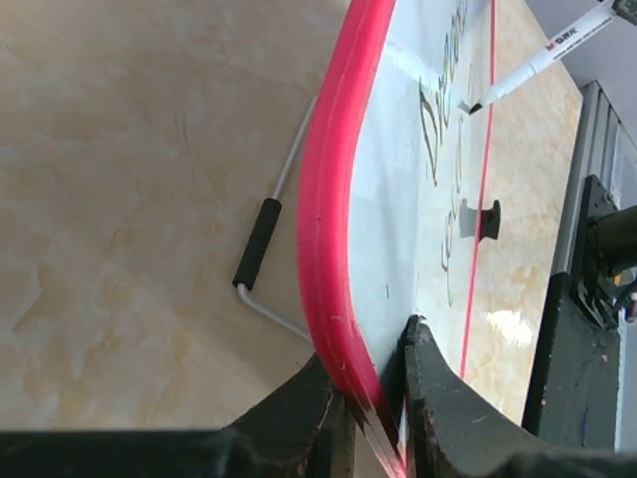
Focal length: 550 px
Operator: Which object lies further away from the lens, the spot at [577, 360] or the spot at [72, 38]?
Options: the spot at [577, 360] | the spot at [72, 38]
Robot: the spot at [577, 360]
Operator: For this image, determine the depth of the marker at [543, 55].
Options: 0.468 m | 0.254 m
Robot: 0.254 m
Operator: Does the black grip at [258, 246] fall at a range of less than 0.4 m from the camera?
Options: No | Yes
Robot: Yes
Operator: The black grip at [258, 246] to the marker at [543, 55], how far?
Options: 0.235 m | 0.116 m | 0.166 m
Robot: 0.166 m
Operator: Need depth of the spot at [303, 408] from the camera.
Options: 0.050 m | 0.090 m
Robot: 0.090 m
